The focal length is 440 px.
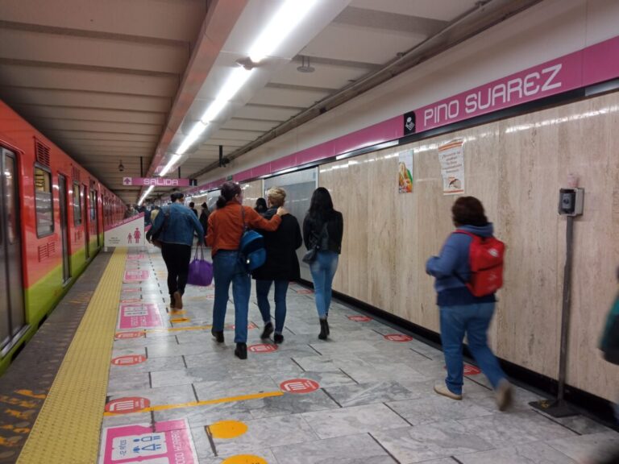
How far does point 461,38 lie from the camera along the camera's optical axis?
12.7 ft

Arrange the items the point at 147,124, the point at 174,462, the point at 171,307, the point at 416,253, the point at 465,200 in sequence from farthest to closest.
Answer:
the point at 147,124
the point at 171,307
the point at 416,253
the point at 465,200
the point at 174,462

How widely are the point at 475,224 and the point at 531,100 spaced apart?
1120 mm

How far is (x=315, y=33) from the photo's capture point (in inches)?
125

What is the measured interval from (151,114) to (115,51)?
2.63 meters

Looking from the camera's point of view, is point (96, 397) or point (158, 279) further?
point (158, 279)

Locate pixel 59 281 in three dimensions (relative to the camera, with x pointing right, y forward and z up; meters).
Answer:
(-3.34, 5.89, -0.66)

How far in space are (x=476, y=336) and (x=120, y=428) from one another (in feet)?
7.32

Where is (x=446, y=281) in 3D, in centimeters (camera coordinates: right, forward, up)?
(87, 279, -31)

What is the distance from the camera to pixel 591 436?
2537mm

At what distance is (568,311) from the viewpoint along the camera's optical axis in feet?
9.24

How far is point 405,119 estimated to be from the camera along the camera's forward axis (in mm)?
4703

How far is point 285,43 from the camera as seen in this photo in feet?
11.0

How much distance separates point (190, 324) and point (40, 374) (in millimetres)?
1693

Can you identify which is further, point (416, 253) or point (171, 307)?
point (171, 307)

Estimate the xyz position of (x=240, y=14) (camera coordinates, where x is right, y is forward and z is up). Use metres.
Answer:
(-0.44, 2.82, 1.39)

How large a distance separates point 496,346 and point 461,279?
115cm

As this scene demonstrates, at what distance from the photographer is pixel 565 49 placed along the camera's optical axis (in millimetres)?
2953

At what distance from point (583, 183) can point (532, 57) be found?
1.05 m

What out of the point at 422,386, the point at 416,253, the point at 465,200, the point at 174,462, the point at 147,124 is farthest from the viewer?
the point at 147,124

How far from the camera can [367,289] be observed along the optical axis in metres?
5.55

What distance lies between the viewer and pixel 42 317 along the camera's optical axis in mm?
4855
